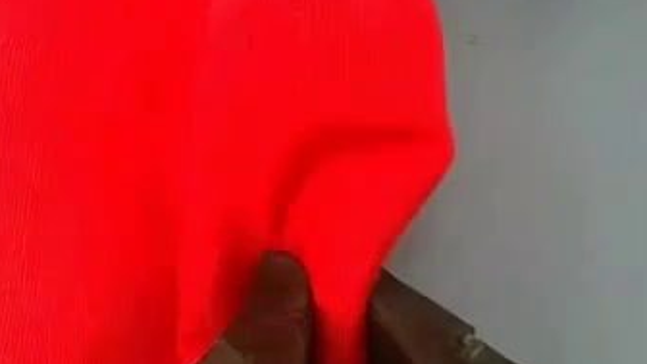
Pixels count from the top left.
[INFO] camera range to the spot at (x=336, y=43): 99 mm.
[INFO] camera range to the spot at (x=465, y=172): 126 mm.
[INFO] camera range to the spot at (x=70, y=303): 102 mm.
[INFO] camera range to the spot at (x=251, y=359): 68 mm.
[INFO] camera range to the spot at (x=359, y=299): 89 mm.
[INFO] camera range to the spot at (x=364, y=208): 93 mm.
